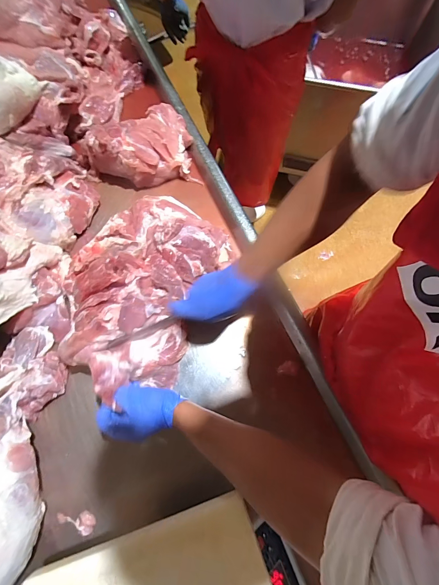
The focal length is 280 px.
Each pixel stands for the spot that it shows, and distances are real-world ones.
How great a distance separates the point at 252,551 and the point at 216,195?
0.630 meters

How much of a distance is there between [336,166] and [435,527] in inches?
13.97

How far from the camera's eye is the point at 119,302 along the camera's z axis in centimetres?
49.7

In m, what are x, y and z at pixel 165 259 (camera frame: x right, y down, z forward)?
(-0.098, -0.059, 0.518)

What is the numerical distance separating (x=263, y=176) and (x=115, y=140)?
636 mm

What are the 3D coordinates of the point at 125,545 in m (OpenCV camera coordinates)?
(-0.123, 0.330, 0.371)

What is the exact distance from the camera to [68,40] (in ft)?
2.199

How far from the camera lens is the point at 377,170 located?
0.951 ft

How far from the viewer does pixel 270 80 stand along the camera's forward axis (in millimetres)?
736

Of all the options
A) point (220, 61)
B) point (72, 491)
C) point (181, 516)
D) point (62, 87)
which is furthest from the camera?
point (220, 61)

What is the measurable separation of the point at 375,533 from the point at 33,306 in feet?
2.054

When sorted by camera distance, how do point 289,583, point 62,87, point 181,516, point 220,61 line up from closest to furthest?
point 181,516, point 289,583, point 62,87, point 220,61

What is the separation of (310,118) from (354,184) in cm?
91.3

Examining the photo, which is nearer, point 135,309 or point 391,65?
point 135,309

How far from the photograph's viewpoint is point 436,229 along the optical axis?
126mm

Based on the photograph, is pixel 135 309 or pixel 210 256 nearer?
pixel 135 309

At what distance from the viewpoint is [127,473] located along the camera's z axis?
552 millimetres

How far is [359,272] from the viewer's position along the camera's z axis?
4.542ft

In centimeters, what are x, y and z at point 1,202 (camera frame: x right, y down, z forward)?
(-43.2, -17.8, 56.4)

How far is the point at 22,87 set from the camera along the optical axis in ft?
1.837

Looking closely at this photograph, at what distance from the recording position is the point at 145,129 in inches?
26.02

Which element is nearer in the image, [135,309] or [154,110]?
[135,309]

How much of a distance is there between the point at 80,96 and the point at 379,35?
143.6 centimetres
